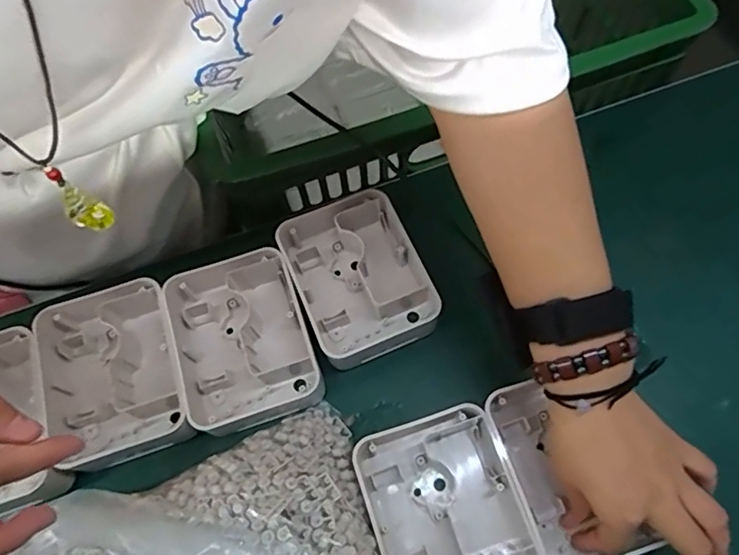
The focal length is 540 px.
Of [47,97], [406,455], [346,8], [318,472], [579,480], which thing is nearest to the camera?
[47,97]

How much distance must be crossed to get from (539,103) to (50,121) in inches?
8.82

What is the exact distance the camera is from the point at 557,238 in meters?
0.309

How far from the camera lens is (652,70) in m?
0.526

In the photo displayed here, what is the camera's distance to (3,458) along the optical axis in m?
0.224

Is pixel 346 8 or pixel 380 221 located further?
pixel 380 221

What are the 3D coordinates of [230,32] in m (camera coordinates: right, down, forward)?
(-0.056, -0.099, 0.231)

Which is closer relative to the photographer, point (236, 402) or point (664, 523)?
point (664, 523)

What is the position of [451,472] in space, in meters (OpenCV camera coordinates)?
(0.062, 0.146, 0.397)

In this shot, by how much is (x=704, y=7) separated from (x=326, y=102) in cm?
54.3

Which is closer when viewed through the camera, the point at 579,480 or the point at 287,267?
the point at 579,480

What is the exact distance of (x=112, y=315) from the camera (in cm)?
44.0

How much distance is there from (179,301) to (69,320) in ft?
0.282

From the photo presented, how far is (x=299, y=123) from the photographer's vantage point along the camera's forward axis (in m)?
0.855

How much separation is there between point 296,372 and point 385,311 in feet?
0.286

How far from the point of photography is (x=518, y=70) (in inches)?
10.53

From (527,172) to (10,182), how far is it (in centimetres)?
31.1

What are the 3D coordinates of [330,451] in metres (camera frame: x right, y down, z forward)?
(-0.027, 0.123, 0.382)

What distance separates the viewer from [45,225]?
0.372 m

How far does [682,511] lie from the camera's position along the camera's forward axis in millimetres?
309

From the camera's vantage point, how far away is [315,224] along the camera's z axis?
474mm

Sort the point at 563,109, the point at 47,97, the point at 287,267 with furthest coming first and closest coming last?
the point at 287,267 → the point at 563,109 → the point at 47,97

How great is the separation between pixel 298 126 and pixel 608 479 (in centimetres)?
69.4
